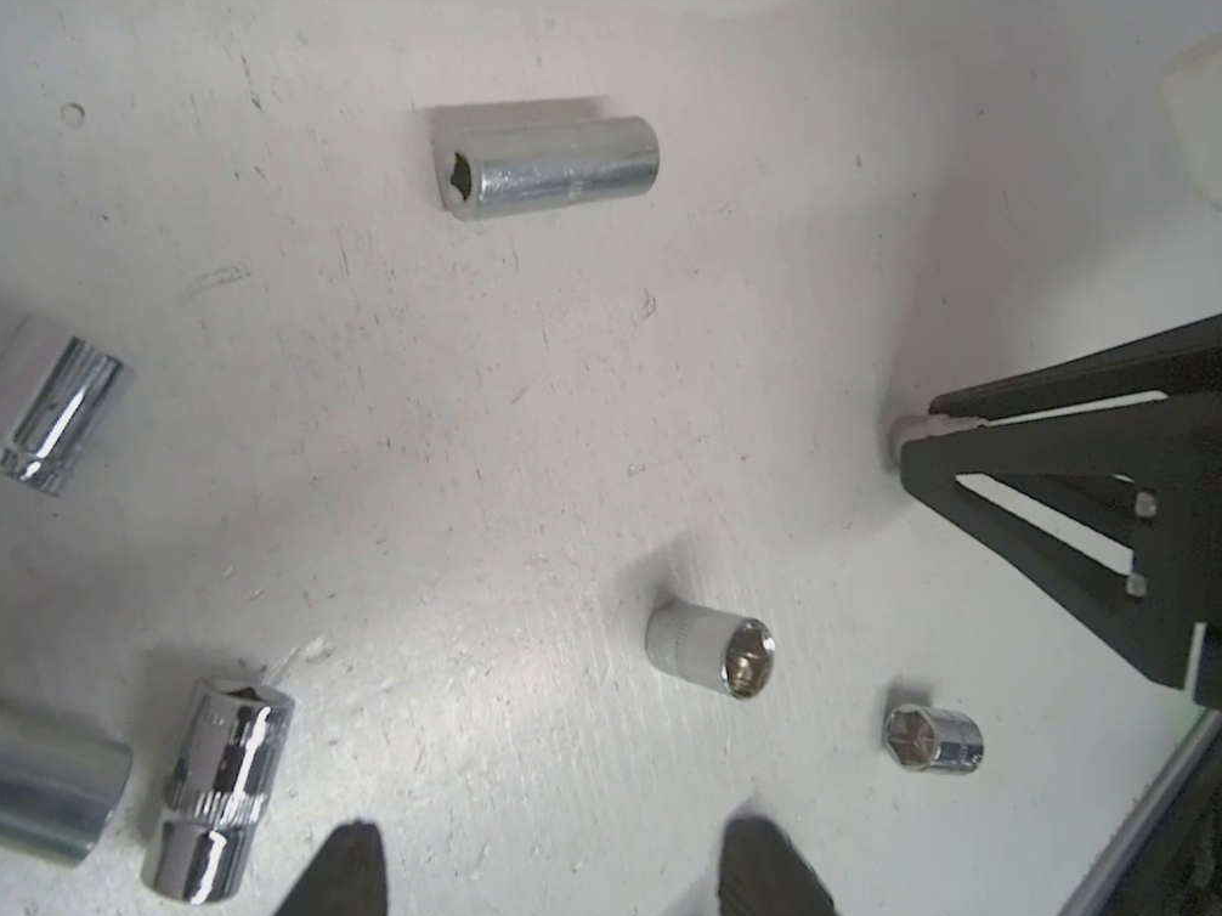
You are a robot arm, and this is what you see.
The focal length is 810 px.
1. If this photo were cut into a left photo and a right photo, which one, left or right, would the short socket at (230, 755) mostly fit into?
left
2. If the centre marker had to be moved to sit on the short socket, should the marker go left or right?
left
